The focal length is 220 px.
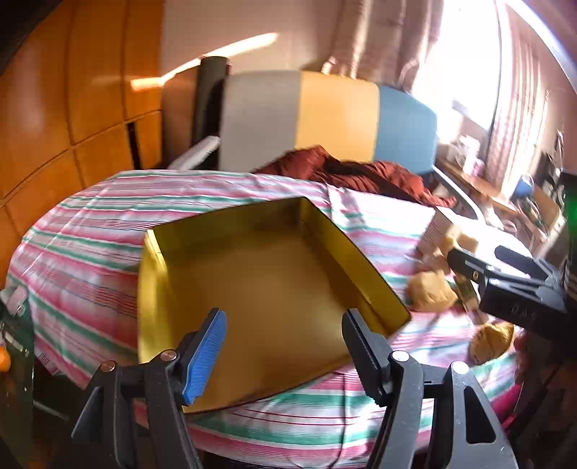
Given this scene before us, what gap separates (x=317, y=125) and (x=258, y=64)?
553mm

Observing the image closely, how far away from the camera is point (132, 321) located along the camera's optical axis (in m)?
0.234

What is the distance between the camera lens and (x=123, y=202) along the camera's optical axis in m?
0.459

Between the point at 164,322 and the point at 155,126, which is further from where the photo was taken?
the point at 155,126

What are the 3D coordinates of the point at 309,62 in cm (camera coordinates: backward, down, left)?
(-89.7, -105.9, -14.3)

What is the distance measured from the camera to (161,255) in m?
0.328

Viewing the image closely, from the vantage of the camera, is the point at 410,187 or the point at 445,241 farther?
the point at 410,187

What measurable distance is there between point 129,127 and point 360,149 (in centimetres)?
119.1

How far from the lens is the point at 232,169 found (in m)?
1.051

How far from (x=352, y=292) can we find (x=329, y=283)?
3.6 centimetres

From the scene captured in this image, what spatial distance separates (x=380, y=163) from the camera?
0.658 m

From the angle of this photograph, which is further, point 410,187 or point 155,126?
point 155,126

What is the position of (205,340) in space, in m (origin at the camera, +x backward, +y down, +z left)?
(-0.093, 0.041, 0.036)

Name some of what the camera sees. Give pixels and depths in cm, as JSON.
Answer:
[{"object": "tray", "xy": [260, 274], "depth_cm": 31.4}]

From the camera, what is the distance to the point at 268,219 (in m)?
0.384

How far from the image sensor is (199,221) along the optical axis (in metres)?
0.336

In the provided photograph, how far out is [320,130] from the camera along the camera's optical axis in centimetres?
91.2

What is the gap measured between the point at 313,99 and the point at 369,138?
32.5 centimetres
